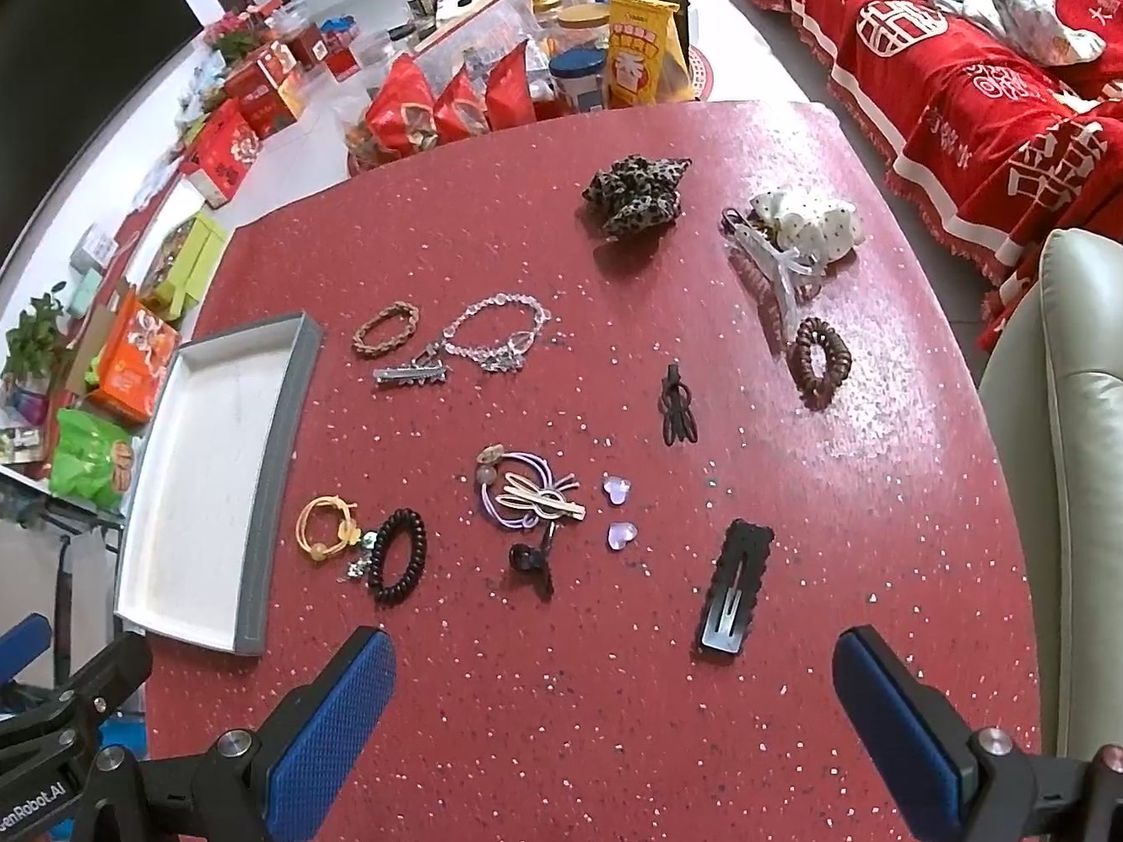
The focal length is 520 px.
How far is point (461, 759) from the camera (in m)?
0.29
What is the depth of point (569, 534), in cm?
32.5
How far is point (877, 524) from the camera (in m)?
0.30
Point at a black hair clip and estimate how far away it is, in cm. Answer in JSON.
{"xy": [741, 564], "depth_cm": 30.2}
